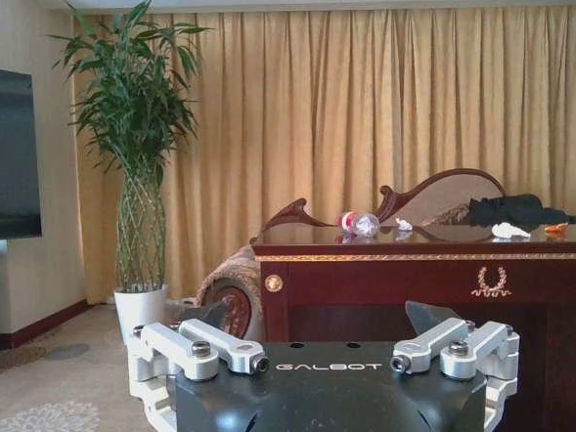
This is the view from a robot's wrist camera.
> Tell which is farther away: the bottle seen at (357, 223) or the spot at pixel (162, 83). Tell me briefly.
It would be the spot at pixel (162, 83).
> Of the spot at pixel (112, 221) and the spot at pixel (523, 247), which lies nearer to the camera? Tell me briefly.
Closer: the spot at pixel (523, 247)
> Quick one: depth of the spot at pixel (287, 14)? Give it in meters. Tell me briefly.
2.95 meters.
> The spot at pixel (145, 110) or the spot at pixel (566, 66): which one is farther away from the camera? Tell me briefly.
The spot at pixel (566, 66), I'd say.
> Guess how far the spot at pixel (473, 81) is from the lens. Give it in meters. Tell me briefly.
Roughly 2.93 meters from the viewpoint.
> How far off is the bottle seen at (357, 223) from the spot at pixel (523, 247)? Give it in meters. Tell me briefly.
My estimate is 0.41 meters.
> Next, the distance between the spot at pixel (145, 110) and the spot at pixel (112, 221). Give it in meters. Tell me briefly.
approx 1.20 meters
